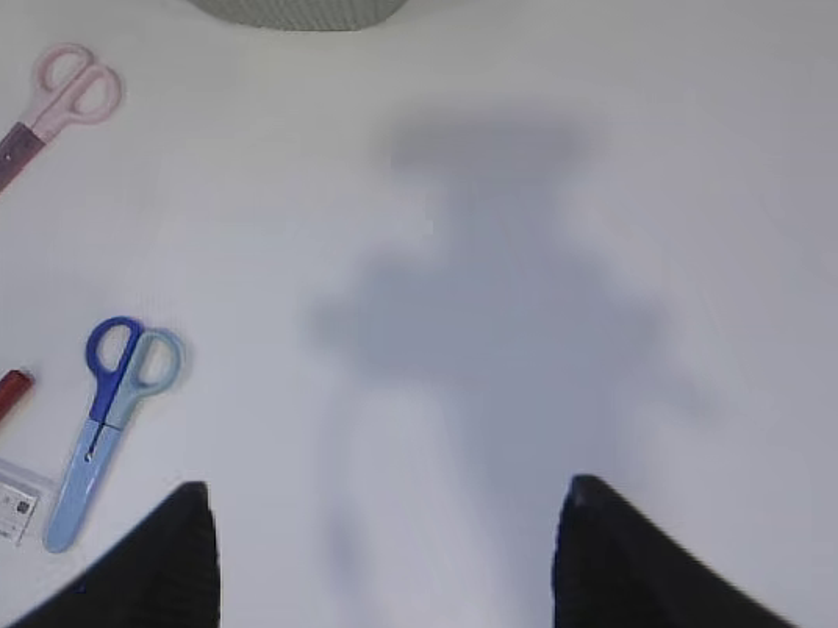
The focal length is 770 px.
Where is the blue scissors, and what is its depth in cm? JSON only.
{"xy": [121, 392], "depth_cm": 39.3}
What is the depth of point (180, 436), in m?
0.394
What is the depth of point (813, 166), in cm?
38.1
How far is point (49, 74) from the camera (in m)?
0.436
